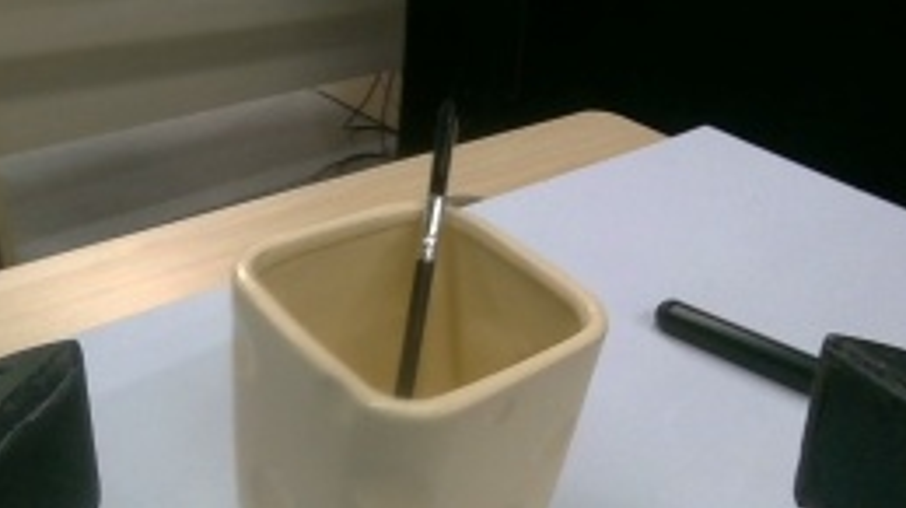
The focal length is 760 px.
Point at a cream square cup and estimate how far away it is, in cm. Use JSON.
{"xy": [393, 485], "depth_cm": 17.5}
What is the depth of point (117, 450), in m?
0.288
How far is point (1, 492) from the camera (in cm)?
7.1
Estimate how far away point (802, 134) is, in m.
1.039
